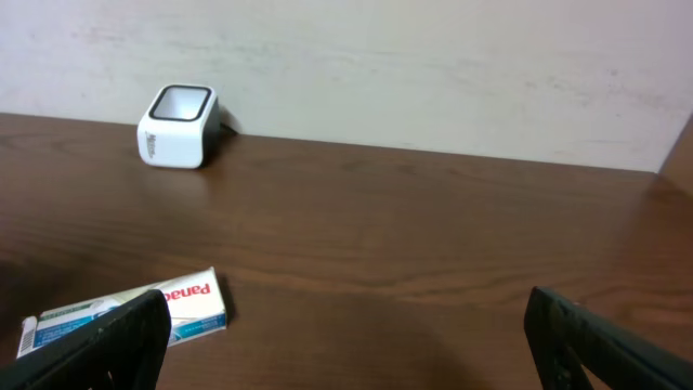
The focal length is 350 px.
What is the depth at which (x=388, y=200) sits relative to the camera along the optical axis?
17.89 inches

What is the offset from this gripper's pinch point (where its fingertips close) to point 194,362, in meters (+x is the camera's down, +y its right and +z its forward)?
(0.085, -0.105, 0.153)

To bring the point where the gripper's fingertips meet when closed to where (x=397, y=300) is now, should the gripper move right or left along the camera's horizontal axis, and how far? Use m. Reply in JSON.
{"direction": "right", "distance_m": 0.049}

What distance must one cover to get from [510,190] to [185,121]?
0.461 meters

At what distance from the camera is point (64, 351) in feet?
0.212

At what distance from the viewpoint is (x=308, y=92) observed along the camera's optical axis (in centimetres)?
56.2

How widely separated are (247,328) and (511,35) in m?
0.524

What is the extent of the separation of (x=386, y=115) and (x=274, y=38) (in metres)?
0.208

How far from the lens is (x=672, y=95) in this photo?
0.544 meters

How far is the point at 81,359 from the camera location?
0.064 m

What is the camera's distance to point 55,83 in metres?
0.571

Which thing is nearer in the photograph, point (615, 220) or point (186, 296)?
point (186, 296)

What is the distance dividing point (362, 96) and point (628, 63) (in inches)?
15.89

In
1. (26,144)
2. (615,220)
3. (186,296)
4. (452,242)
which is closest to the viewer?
(186,296)

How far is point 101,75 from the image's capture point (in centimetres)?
56.1

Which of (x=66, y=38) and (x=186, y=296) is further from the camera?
(x=66, y=38)

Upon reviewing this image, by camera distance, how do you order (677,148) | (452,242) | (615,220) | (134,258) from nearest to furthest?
(134,258)
(452,242)
(615,220)
(677,148)

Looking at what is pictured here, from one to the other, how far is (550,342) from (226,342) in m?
0.237

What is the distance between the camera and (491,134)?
0.585m

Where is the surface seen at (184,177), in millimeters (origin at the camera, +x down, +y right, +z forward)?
(-22, -210, 464)

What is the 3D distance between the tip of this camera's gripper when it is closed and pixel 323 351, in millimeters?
188

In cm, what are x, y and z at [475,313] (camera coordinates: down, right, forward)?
(10.5, 11.6, 30.7)

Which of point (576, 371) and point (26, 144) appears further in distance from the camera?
point (26, 144)

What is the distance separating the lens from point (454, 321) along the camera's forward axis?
0.298 meters

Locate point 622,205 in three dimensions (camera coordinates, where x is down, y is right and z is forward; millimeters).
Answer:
(17, 397, 495)

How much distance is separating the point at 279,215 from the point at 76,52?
0.447 m

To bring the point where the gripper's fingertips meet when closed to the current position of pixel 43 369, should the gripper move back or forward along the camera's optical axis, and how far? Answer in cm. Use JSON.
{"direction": "back", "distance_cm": 3.5}
